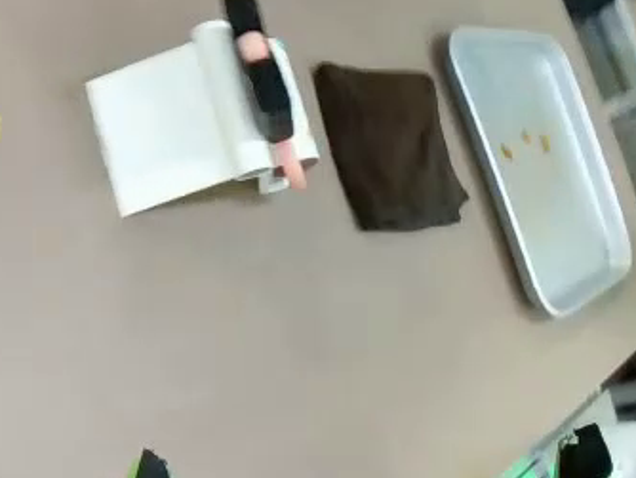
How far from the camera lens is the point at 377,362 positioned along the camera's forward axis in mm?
588

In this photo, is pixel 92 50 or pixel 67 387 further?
pixel 92 50

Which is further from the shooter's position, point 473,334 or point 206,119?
point 473,334

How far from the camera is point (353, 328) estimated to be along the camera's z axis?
1.898 feet

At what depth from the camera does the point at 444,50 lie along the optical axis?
78.7 cm

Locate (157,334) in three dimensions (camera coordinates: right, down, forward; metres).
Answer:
(-0.110, 0.065, 0.463)

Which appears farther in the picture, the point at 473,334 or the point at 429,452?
the point at 473,334

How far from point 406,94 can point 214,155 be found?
12.09 inches

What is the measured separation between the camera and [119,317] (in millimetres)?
448

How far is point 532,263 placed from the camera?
0.783m

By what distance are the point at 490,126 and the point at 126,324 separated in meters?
0.523

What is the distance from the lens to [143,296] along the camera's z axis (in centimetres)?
46.3

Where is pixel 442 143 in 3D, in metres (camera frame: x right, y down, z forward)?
(0.132, -0.100, 0.717)

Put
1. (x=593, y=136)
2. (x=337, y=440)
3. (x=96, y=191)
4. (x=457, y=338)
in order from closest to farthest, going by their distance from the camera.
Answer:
(x=96, y=191) → (x=337, y=440) → (x=457, y=338) → (x=593, y=136)

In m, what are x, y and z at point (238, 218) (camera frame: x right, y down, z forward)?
(-0.061, -0.016, 0.532)

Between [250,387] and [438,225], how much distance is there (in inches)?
11.14

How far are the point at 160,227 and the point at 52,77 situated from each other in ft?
0.438

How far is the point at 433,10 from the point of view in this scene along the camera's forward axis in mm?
800

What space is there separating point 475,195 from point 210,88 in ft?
1.266

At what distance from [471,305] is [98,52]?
1.423ft

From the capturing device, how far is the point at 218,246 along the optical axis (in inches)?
20.18

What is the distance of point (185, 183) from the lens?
46.0cm

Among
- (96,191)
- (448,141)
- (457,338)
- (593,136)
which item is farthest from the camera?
(593,136)
